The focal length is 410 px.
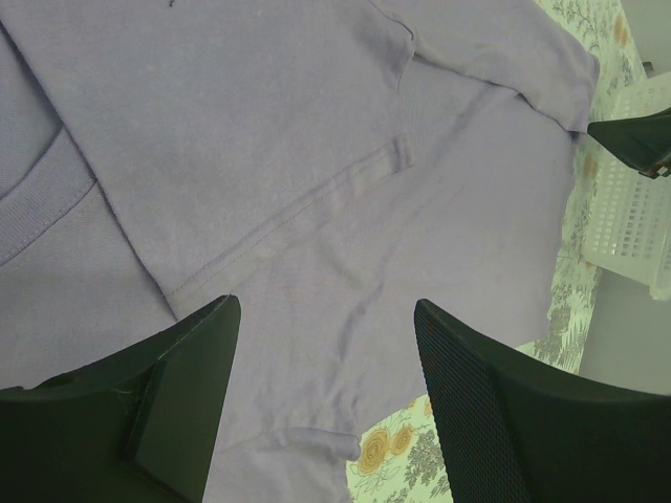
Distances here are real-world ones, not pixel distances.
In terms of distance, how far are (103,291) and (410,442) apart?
314 mm

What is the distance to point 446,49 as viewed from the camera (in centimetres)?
31.2

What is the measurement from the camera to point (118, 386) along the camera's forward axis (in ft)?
0.226

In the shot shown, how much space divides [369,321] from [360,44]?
185 mm

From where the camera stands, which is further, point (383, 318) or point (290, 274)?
point (383, 318)

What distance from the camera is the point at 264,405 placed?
24.6 centimetres

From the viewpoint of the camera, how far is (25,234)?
0.151 m

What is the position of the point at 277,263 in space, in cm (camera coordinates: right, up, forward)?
(-2.8, -0.5, 23.4)

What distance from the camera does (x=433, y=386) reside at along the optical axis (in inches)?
4.76

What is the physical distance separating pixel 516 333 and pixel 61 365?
498mm

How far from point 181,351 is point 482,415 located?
0.218 ft

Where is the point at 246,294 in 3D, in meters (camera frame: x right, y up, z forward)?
(-0.044, -0.022, 0.224)

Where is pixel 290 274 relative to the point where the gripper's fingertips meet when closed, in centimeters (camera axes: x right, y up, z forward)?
(-2.0, 0.7, 9.3)

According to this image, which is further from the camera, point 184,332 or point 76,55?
point 76,55

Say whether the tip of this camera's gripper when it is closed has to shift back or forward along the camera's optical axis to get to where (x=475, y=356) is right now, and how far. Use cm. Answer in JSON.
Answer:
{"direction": "back", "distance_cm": 6.1}

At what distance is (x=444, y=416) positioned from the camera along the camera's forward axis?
4.32 inches

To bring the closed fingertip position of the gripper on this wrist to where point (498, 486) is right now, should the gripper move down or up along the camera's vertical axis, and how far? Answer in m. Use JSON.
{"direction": "down", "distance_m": 0.026}

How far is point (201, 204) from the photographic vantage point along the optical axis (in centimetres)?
19.6

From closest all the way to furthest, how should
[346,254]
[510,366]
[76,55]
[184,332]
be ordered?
1. [510,366]
2. [184,332]
3. [76,55]
4. [346,254]

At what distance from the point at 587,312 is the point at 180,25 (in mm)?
823

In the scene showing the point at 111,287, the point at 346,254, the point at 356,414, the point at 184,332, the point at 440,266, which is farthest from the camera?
the point at 440,266

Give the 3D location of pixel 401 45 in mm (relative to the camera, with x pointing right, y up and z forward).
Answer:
(49, 141, 274)

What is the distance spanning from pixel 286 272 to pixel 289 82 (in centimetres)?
10.5

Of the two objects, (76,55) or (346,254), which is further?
(346,254)

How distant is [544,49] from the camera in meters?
0.416

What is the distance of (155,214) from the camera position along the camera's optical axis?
182 millimetres

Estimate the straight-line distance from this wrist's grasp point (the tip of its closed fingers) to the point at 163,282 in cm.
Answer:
8.5
